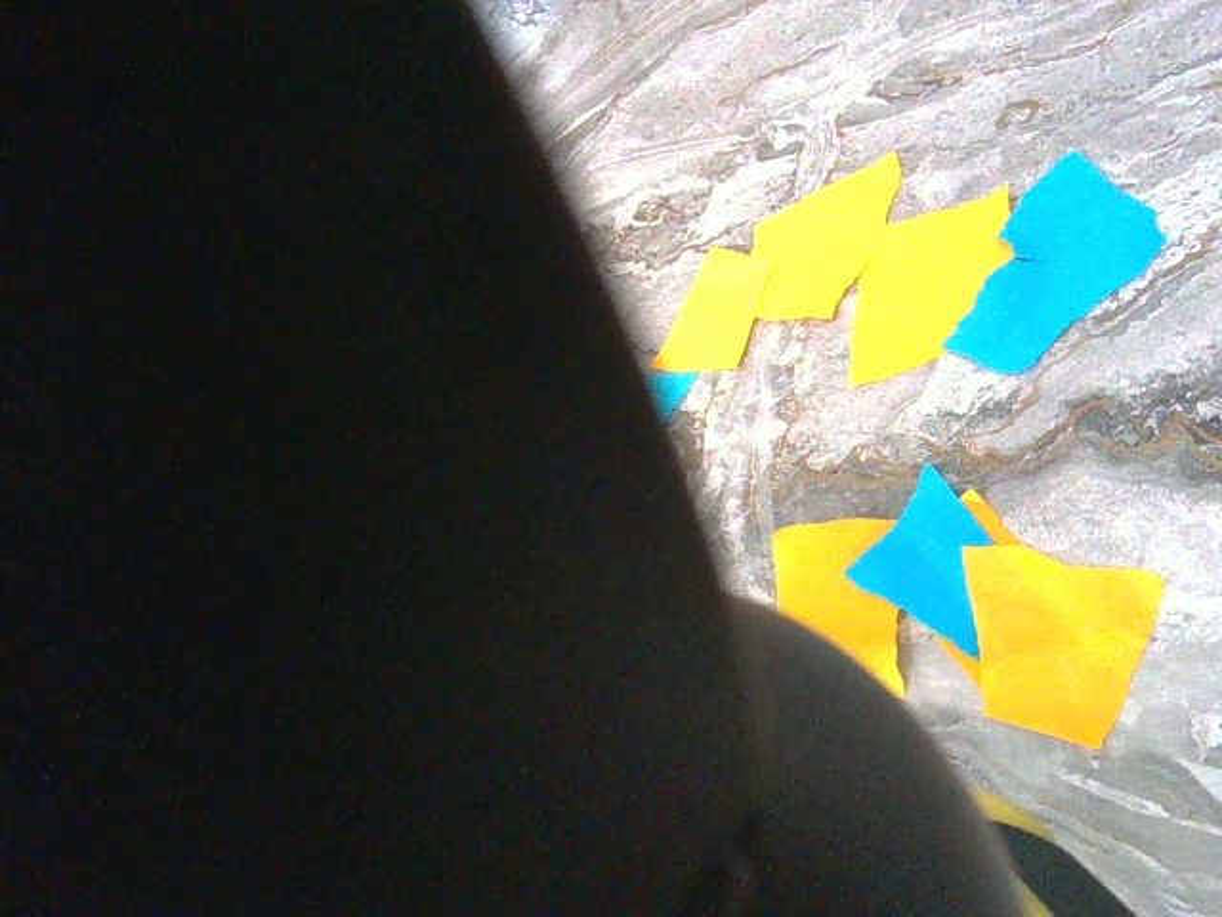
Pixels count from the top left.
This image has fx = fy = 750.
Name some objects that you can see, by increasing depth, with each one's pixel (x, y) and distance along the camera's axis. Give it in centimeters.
yellow paper piece: [1062, 644]; 21.7 cm
yellow paper piece: [982, 512]; 24.2 cm
orange paper piece: [978, 507]; 24.3 cm
blue paper piece: [1075, 237]; 24.6 cm
blue paper piece: [919, 566]; 24.9 cm
yellow paper piece: [810, 560]; 27.5 cm
yellow paper piece: [925, 274]; 27.9 cm
yellow paper piece: [816, 247]; 31.6 cm
yellow paper piece: [711, 331]; 34.0 cm
blue paper piece: [669, 390]; 34.6 cm

